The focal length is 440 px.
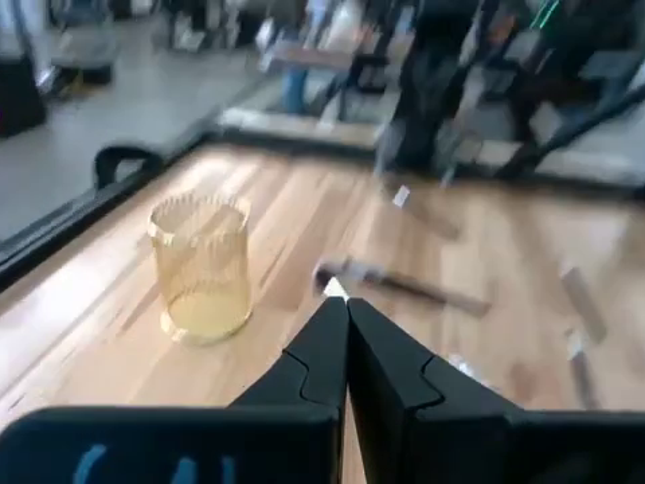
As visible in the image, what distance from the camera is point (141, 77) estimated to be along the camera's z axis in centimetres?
432.4

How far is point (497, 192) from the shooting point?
65.6 cm

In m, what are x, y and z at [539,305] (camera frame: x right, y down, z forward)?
(0.215, 0.064, 0.435)

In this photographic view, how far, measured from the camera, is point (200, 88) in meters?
4.118

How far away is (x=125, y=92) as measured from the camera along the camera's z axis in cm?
391.8

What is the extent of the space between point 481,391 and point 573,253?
535mm

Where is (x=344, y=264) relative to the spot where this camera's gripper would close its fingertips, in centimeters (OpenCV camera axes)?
(1.6, 0.4, 36.8)

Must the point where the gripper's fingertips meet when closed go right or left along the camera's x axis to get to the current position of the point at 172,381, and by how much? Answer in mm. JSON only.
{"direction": "left", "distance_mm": 123}

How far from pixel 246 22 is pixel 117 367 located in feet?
16.998

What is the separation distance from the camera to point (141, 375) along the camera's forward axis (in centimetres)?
33.3

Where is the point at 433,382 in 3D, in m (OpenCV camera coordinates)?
(0.017, 0.021, 0.065)

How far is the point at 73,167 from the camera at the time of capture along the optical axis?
2541 millimetres

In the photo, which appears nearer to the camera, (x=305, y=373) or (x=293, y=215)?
(x=305, y=373)

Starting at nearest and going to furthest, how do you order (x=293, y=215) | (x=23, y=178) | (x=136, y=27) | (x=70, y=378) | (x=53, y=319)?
(x=70, y=378), (x=53, y=319), (x=293, y=215), (x=23, y=178), (x=136, y=27)

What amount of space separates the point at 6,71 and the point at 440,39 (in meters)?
3.244

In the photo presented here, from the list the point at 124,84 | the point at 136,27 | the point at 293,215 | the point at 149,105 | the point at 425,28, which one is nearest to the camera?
the point at 425,28

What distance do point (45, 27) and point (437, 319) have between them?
4700mm

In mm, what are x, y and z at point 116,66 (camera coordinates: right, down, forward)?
(-2210, -1874, 4592)

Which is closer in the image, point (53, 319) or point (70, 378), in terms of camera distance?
point (70, 378)

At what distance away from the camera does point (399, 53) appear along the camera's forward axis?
0.506m

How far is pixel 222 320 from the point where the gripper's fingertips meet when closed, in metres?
0.280

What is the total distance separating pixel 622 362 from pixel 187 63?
17.494 ft

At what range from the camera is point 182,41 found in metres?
4.951

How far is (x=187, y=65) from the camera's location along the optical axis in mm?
4858

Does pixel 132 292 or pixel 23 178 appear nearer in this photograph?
pixel 132 292

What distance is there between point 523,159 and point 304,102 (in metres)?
1.256

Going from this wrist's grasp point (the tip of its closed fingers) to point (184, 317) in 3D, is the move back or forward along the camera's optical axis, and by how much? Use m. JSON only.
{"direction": "forward", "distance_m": 0.254}
